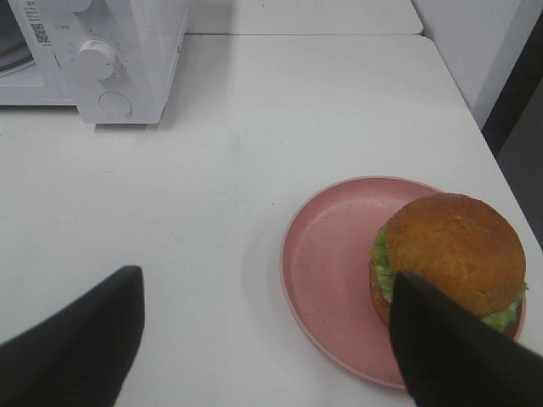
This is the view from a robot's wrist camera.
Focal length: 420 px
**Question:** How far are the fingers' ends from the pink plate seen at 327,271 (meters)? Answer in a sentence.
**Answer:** Measured from the fingertips, the pink plate seen at 327,271 is 0.279 meters away.

